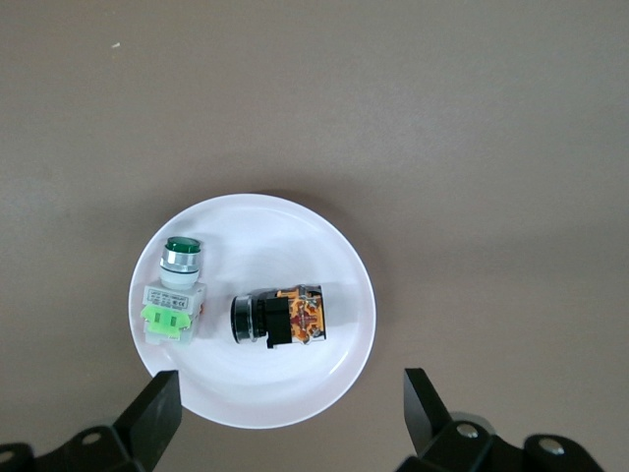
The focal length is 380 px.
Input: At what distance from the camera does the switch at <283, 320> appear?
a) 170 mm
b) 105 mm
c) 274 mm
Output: c)
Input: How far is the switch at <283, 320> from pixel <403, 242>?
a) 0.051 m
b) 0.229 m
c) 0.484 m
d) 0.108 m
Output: d)
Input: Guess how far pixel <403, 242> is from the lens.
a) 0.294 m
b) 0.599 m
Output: a)
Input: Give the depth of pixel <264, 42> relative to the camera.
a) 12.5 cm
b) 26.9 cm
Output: b)
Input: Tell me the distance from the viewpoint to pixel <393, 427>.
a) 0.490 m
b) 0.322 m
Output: b)
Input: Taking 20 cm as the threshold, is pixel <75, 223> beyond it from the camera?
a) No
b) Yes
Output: b)
